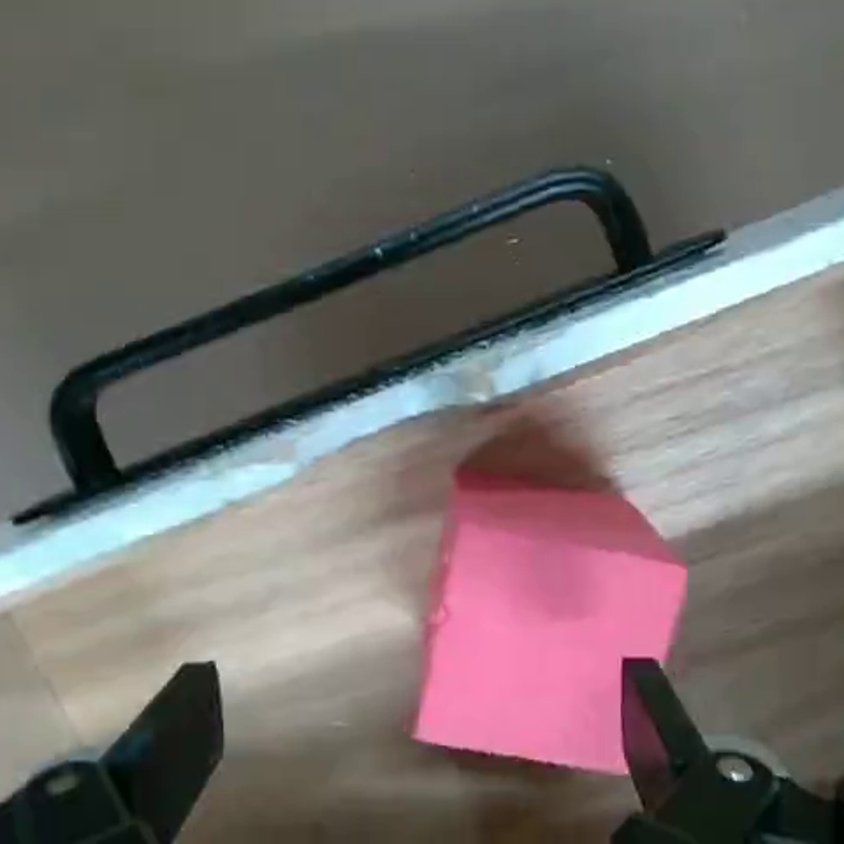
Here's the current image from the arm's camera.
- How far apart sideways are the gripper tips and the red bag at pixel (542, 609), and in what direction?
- Right: 0.028m
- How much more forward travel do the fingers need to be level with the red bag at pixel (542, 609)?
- 0.016m
